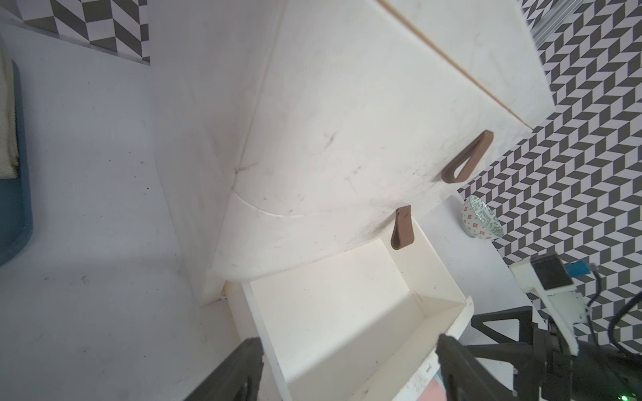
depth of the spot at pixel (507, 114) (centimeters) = 14.2
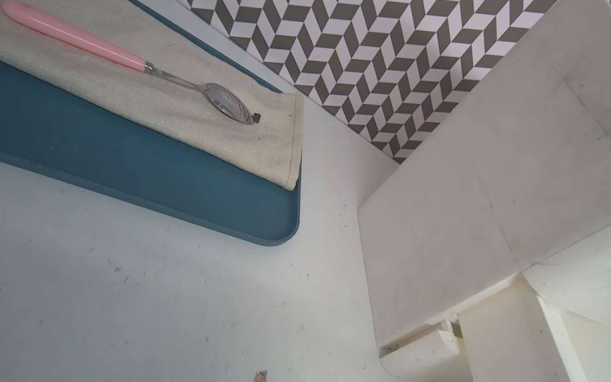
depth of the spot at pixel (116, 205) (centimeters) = 24.6
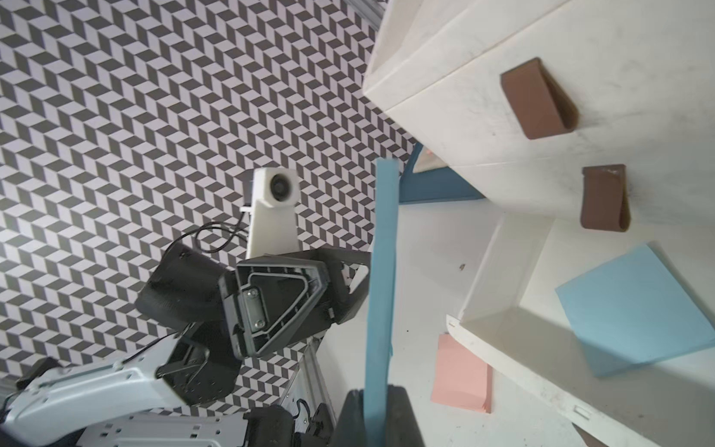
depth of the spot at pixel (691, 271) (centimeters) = 20.6
